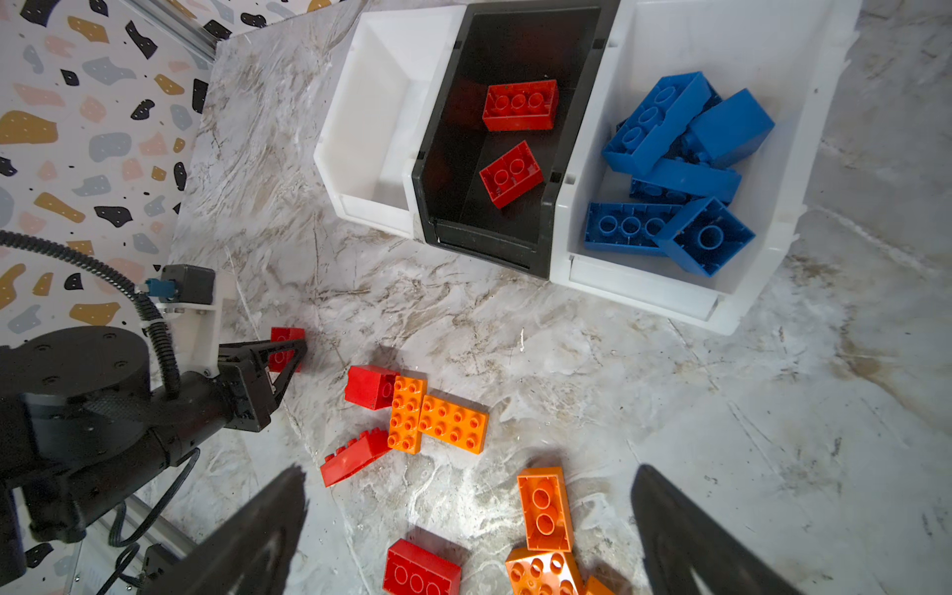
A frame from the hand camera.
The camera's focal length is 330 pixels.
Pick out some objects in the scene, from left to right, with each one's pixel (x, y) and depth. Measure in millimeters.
1. white plastic bin: [393, 70]; 363 mm
2. orange toy brick: [404, 436]; 316 mm
3. orange toy brick: [465, 428]; 293 mm
4. orange toy brick: [529, 572]; 243 mm
5. orange toy brick: [543, 494]; 257 mm
6. black plastic bin: [565, 41]; 259 mm
7. blue toy brick: [622, 228]; 248 mm
8. blue toy brick: [666, 112]; 216 mm
9. blue toy brick: [701, 180]; 223 mm
10. blue toy brick: [703, 235]; 202 mm
11. blue toy brick: [726, 133]; 222 mm
12. white plastic bin: [790, 54]; 205 mm

